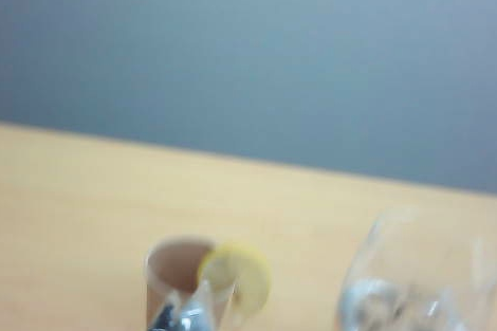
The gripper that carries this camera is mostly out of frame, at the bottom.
[request] How much reach is still needed along the approach axis to get level with the cup at pixel column 171, row 261, in inches?
[reply] ~9.6 inches
[request] Is the lemon slice beyond where the jaws end up after a 4 inches advance along their pointing direction? Answer yes or no.
[reply] yes
[request] For alignment with the cup at pixel column 171, row 261, what lateral step should the arm take, in inches?
[reply] 1.5 inches to the left
[request] Left/right offset of the lemon slice with respect to the end effector, in inches?
[reply] 0.5 inches to the right
